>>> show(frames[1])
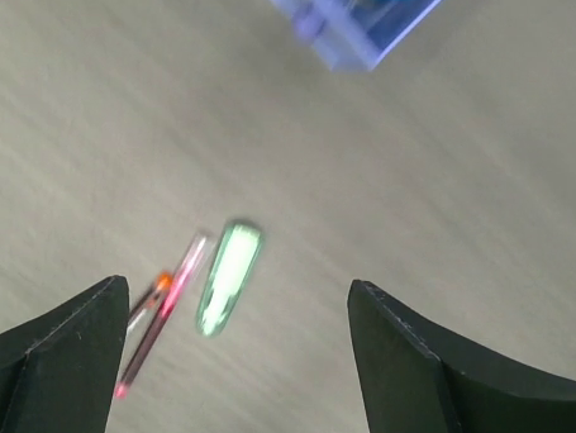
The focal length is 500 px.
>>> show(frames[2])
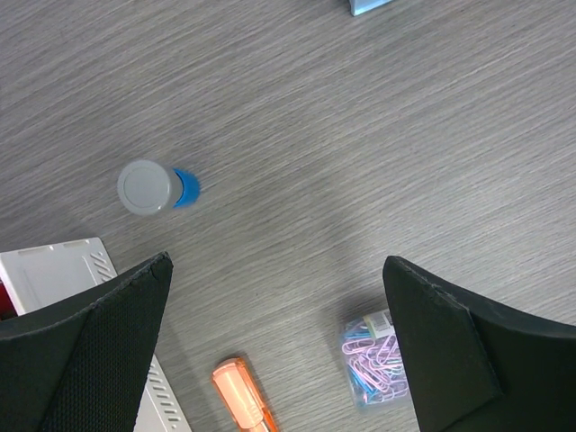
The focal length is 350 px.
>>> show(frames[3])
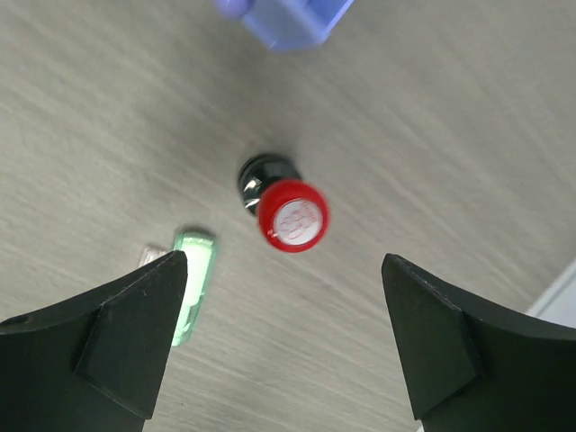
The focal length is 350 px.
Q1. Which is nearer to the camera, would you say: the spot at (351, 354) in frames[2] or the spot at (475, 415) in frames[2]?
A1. spot at (475, 415) in frames[2]

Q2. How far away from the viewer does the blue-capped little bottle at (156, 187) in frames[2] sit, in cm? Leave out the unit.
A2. 20.0

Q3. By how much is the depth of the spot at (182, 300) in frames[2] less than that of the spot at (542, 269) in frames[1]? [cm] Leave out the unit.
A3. 12.6

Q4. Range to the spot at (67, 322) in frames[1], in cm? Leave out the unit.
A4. 9.8

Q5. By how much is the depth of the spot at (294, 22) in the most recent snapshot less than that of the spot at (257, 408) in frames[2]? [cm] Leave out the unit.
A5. 11.1

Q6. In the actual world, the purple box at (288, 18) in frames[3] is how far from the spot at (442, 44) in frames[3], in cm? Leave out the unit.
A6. 14.3

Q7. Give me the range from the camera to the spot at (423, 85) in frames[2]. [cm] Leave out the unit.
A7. 24.9

